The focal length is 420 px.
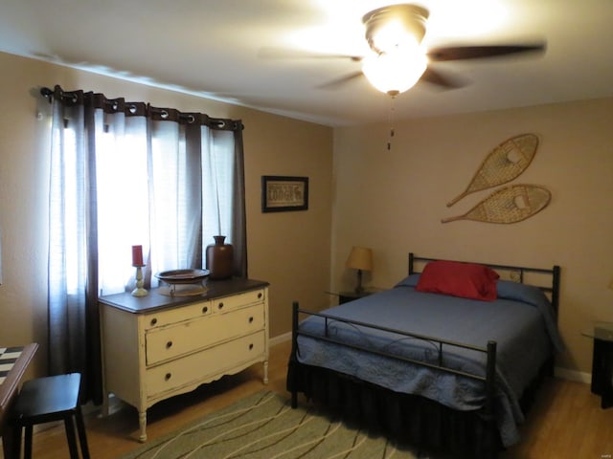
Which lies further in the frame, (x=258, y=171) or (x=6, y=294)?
(x=258, y=171)

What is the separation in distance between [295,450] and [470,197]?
271 centimetres

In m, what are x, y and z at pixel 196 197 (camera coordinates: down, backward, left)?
(-0.25, -3.29, 0.87)

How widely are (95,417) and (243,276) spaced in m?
1.48

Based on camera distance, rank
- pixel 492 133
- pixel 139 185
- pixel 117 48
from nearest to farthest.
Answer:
1. pixel 117 48
2. pixel 139 185
3. pixel 492 133

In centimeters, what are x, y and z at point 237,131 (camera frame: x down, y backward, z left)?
(-84, -358, 60)

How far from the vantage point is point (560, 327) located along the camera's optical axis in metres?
3.52

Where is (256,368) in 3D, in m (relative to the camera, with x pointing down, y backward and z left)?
(1.22, -3.65, 0.44)

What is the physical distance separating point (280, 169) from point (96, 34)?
7.36 feet

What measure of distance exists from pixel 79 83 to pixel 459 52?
2.34 metres

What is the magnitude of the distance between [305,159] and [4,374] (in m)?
3.31

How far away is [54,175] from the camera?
2574mm

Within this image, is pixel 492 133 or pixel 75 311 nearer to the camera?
pixel 75 311

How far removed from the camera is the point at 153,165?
309 cm

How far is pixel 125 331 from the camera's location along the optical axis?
2.60m

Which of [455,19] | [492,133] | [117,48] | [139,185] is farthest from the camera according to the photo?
[492,133]

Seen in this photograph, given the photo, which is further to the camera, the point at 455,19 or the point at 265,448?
the point at 265,448

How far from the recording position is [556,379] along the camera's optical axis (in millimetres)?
3516

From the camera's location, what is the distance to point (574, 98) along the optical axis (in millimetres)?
3324

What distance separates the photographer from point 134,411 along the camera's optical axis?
9.52ft

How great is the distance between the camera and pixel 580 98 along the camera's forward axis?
11.0ft

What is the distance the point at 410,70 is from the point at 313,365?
194 cm

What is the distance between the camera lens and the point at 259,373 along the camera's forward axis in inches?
140
